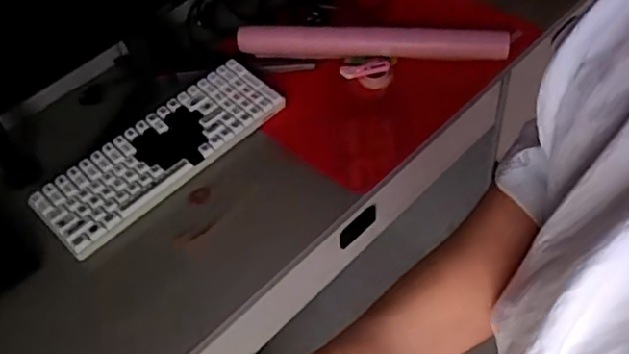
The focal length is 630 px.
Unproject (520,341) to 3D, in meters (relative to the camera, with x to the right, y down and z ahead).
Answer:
(0.092, 0.073, 0.281)

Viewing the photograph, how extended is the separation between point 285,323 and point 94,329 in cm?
26.8

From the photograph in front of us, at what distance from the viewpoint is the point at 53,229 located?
0.809 m

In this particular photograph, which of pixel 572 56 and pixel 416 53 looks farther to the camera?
pixel 416 53

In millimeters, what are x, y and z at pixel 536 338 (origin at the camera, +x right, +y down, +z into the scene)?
(93, 68, 265)

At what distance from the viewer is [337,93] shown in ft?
3.085

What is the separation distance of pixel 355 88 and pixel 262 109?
14.4cm

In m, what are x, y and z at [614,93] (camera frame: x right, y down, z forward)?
(0.141, -0.039, 0.297)

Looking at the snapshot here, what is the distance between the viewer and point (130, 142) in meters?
0.879

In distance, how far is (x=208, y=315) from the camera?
80.1 cm

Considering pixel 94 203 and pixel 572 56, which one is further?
pixel 94 203

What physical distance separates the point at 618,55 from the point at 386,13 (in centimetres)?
81.1

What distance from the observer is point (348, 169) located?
0.839m

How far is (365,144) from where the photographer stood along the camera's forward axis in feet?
2.845

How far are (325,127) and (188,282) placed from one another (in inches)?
11.20

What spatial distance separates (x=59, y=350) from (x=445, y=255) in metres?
0.545

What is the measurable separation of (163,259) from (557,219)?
1.942 ft

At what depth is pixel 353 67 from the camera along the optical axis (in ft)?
3.122

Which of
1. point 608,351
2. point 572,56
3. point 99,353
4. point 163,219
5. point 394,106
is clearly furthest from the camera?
point 394,106

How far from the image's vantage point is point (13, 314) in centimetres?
74.5

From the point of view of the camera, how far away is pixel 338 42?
0.985m

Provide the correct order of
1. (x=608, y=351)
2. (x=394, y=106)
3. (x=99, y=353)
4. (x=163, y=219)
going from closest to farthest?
(x=608, y=351), (x=99, y=353), (x=163, y=219), (x=394, y=106)

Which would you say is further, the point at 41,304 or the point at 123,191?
the point at 123,191
